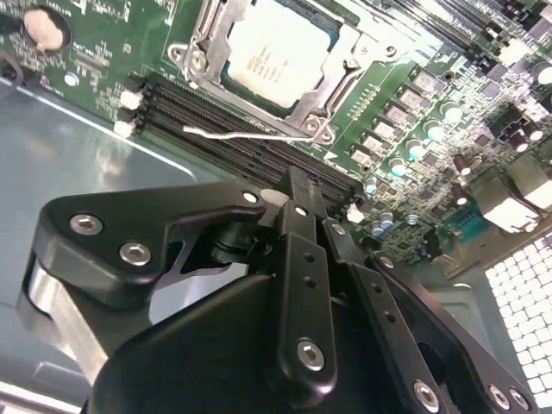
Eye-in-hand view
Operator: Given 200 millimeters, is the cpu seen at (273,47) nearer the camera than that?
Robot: yes
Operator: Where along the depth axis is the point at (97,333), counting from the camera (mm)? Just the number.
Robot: 62
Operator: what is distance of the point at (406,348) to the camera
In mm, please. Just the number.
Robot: 75
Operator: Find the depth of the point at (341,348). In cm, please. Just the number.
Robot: 7.7
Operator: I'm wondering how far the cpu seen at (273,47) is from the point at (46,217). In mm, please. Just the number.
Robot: 134
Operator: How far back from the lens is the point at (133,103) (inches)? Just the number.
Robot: 7.4
